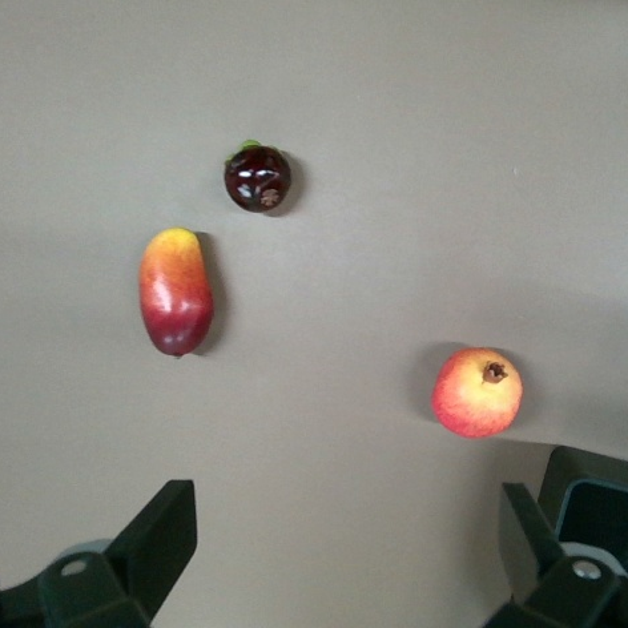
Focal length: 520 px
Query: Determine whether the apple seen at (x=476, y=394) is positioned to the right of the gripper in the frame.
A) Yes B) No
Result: A
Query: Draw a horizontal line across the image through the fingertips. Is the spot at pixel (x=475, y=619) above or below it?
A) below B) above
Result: A
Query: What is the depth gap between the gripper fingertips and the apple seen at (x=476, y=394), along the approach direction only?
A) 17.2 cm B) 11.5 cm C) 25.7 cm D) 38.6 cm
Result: C
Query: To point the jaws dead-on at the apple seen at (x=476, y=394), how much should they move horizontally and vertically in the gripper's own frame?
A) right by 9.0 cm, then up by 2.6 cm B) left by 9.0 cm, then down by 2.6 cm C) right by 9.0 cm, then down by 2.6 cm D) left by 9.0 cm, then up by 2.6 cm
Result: C
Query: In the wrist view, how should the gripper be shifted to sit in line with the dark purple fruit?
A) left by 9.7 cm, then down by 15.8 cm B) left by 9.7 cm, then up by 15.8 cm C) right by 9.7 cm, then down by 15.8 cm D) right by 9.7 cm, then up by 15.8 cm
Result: B
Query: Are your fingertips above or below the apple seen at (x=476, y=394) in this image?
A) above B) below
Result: B
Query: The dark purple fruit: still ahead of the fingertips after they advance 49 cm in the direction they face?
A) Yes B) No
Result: B
